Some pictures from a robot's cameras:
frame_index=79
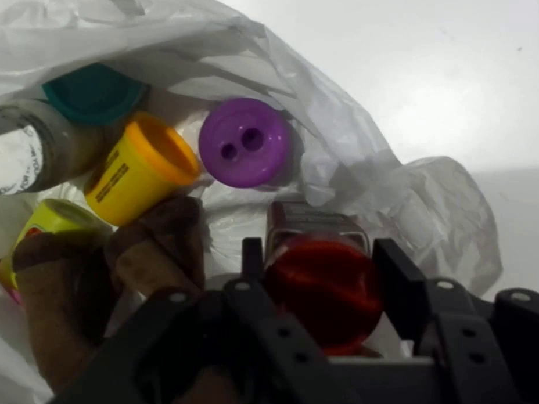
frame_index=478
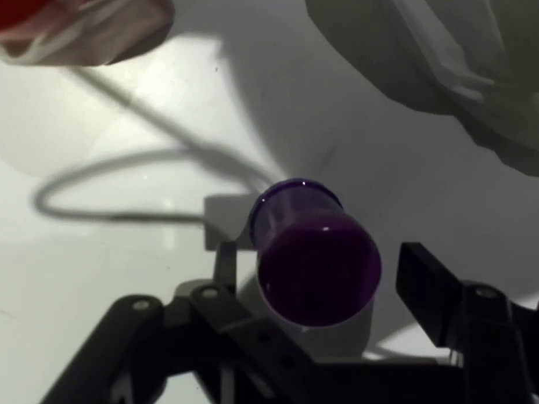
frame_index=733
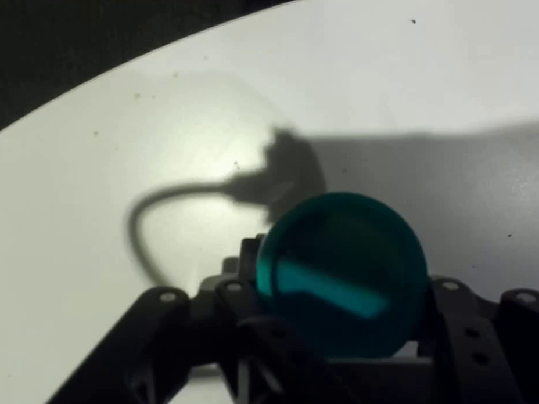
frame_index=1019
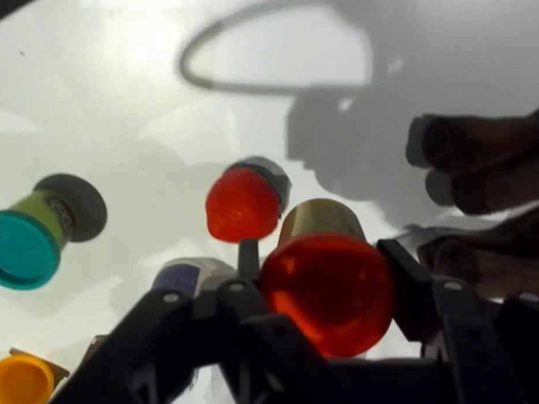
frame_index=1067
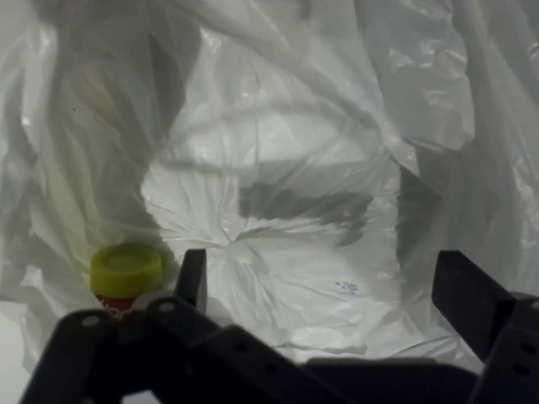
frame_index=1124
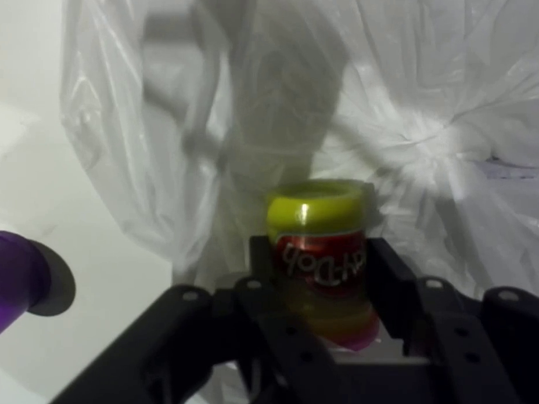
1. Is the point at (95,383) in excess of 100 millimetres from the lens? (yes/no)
no
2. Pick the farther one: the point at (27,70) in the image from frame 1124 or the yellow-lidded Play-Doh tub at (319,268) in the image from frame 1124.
the point at (27,70) in the image from frame 1124
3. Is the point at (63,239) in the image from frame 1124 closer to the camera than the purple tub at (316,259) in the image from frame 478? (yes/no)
no
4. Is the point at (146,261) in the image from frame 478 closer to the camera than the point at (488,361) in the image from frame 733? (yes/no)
no
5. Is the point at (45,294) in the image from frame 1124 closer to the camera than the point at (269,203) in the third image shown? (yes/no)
no
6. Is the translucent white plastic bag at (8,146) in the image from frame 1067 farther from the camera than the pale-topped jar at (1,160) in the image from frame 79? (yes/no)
no
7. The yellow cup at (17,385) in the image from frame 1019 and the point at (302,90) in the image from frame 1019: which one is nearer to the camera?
the point at (302,90) in the image from frame 1019
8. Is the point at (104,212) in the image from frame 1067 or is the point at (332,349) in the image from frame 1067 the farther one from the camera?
the point at (332,349) in the image from frame 1067
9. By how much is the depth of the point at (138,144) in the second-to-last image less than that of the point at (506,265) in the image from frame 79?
77 millimetres
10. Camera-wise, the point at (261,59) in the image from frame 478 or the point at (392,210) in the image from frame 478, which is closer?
the point at (261,59) in the image from frame 478
